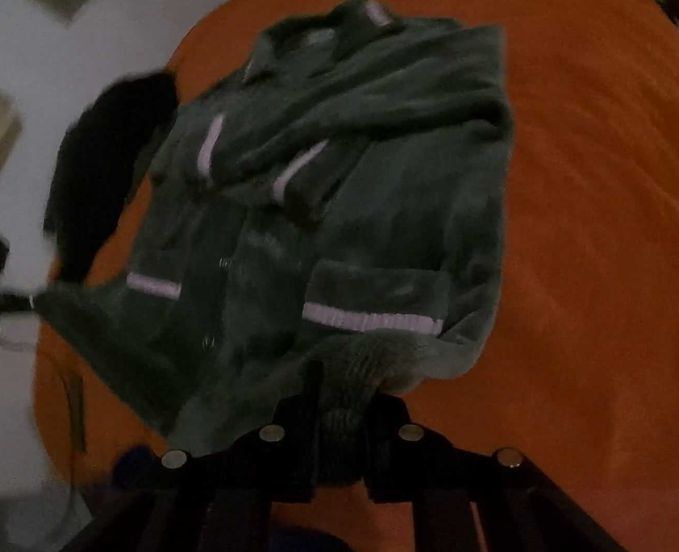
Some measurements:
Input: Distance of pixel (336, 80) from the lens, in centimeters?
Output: 34.1 centimeters or so.
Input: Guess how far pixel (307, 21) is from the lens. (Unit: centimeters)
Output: It's 44.4 centimeters away.
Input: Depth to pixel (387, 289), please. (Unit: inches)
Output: 10.4 inches from the camera.
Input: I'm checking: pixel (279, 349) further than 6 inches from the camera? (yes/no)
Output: yes
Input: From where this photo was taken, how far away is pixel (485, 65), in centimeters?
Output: 26.8 centimeters, roughly.
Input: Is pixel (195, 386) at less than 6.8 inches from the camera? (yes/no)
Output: no
